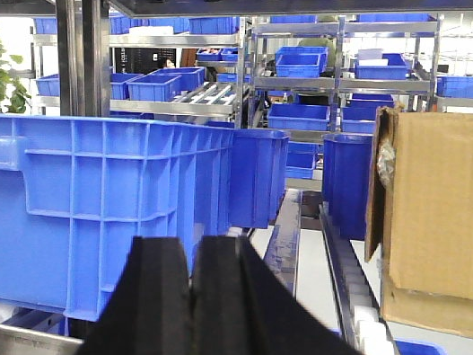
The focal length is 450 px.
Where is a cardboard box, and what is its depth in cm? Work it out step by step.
Pixel: (421, 214)
Edge pixels: (420, 113), (420, 326)
Size in the image = 326 - 113 = 213 px
Actual size ≈ 18.9 cm
Depth = focal length * actual size / size in the image = 450 * 18.9 / 213 = 39.9 cm
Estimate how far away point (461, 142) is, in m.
0.386
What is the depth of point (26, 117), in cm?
34.8
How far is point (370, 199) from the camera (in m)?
0.430
